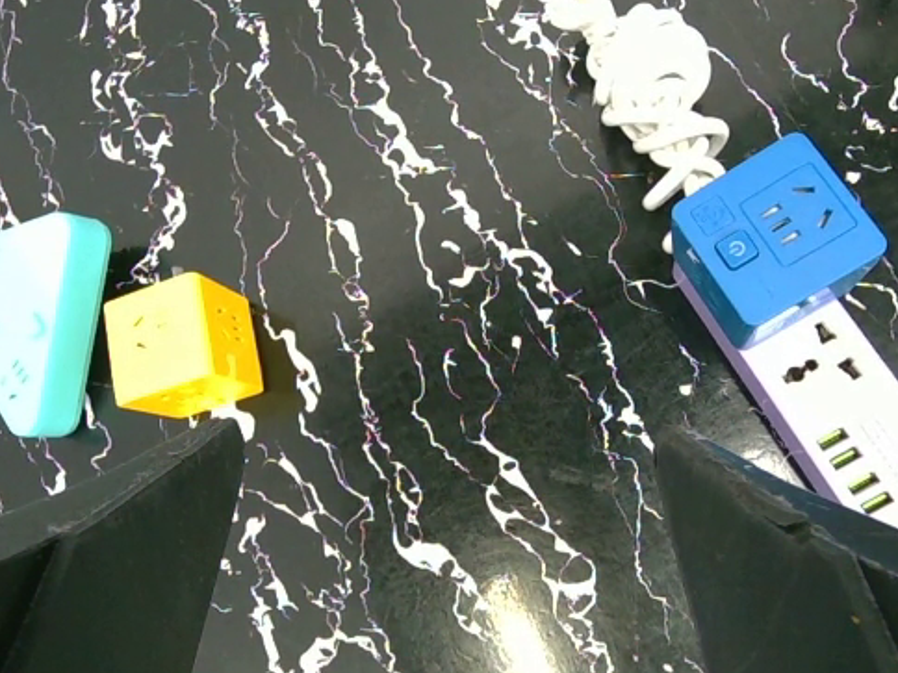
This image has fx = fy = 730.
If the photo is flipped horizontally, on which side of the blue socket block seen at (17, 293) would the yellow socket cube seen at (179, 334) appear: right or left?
left

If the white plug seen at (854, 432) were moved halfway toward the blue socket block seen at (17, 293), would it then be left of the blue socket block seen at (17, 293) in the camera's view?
no

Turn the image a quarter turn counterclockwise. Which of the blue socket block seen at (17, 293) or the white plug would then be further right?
the white plug

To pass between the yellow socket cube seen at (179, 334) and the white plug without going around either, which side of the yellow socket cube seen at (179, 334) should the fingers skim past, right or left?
right

